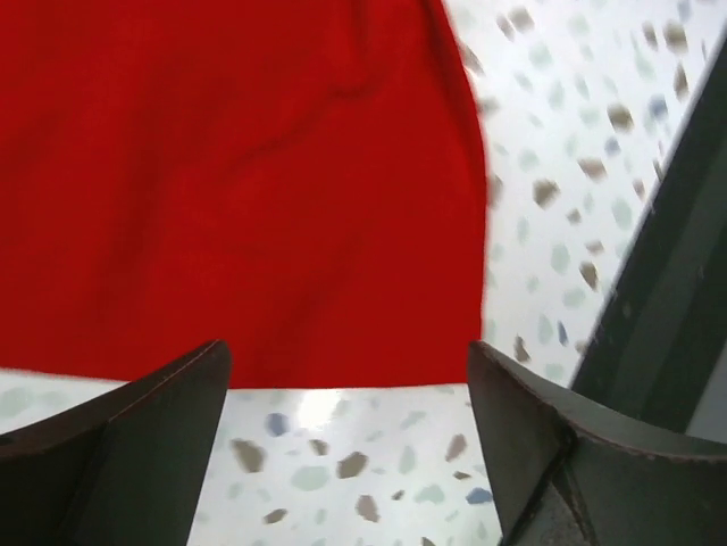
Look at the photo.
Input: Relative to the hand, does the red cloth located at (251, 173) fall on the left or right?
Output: Left.
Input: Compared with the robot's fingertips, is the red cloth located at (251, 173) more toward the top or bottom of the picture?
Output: Top.
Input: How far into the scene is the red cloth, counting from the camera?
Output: 25.7 centimetres.
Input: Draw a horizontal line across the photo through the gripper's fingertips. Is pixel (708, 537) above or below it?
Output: Below.
